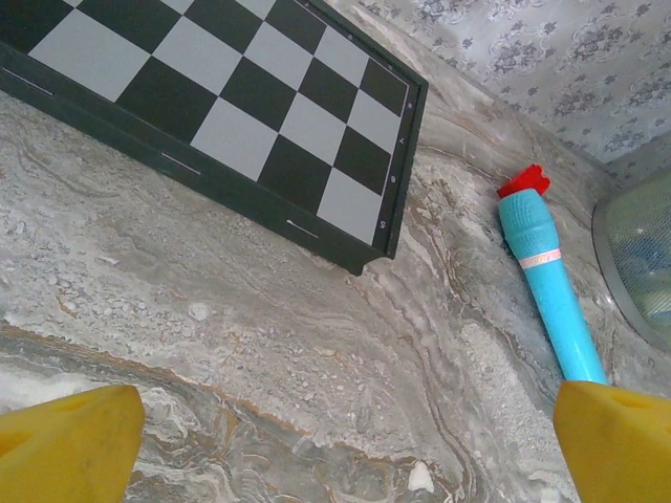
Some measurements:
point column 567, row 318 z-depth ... 36.4 centimeters
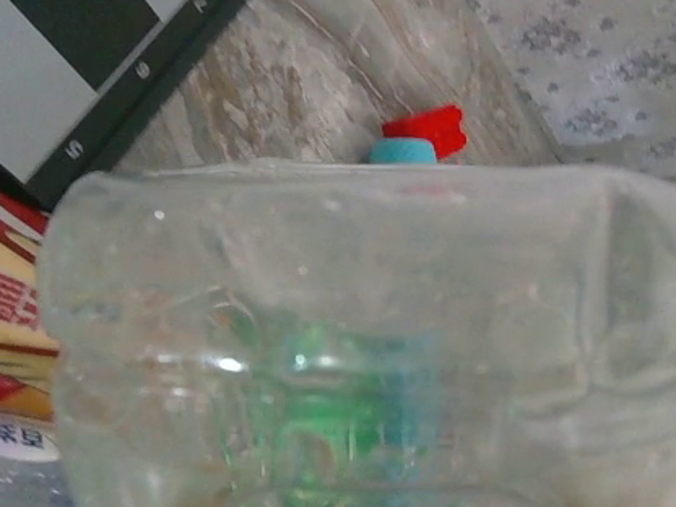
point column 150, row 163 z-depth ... 27.9 centimeters
